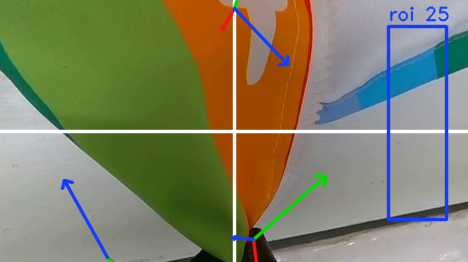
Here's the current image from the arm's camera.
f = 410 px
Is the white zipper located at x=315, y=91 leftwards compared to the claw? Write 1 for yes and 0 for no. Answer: 0
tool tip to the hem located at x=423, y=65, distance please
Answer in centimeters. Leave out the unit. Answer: 10.8
